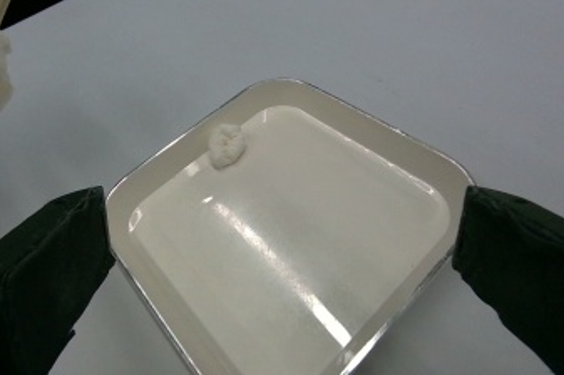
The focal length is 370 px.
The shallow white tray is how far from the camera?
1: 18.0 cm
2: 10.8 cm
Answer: 1: 18.0 cm
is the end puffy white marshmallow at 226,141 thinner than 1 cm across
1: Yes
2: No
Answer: 2: No
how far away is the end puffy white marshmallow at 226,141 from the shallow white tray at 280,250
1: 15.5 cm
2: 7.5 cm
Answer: 2: 7.5 cm
